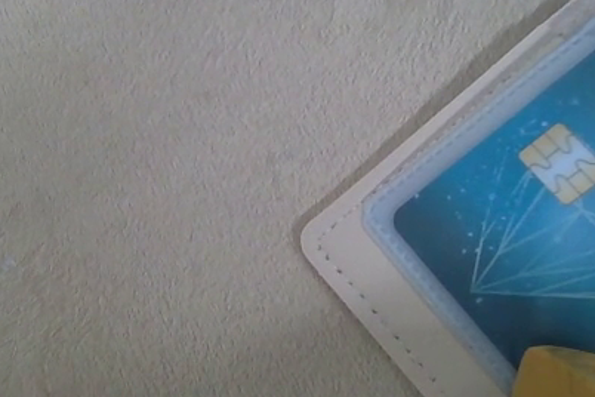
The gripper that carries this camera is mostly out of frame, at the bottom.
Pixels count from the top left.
Q: How far off are the gripper fingertips from the blue credit card (centimetres)?
A: Roughly 6.0 centimeters.
